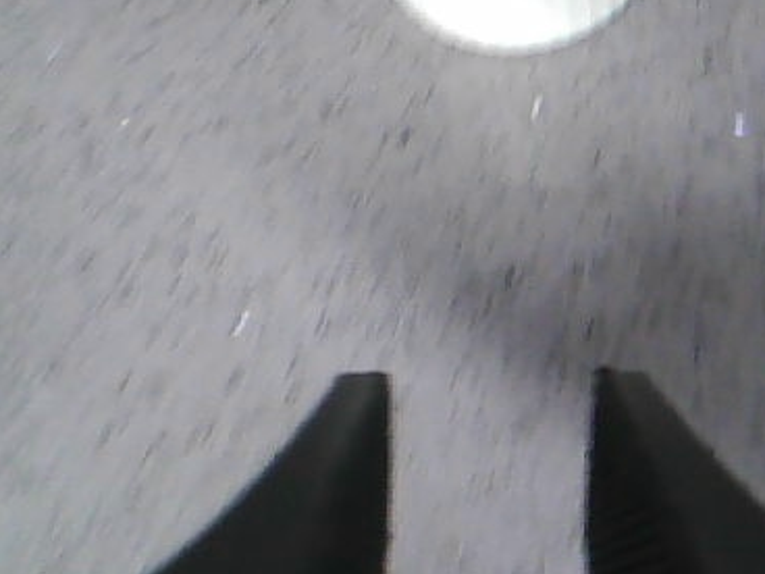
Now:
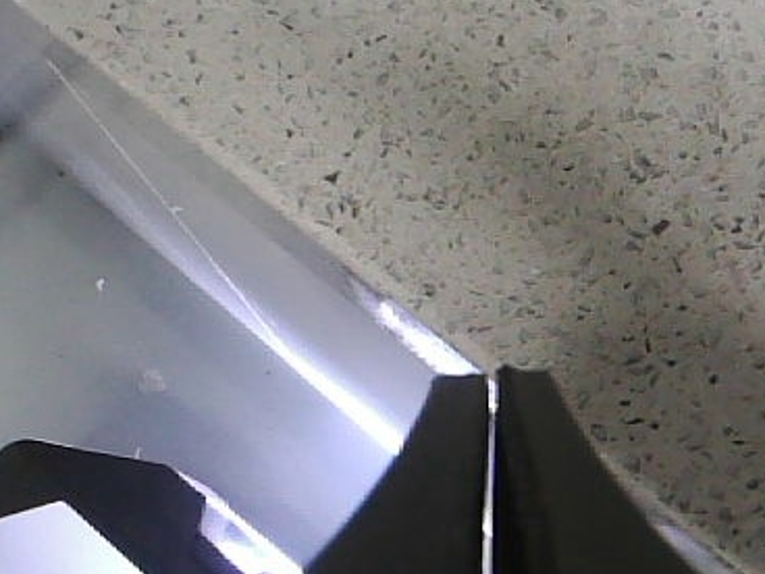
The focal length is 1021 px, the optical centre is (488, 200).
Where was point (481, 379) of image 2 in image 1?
on the gripper
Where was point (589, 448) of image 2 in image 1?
on the gripper
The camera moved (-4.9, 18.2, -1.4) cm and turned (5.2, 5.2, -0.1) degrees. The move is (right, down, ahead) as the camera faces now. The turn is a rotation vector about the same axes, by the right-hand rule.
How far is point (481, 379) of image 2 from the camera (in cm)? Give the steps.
In image 1: it moves with the camera, so can't triangulate
Estimated depth ≈ 11.1 cm
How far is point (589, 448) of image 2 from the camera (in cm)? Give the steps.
In image 1: it moves with the camera, so can't triangulate
Estimated depth ≈ 9.4 cm
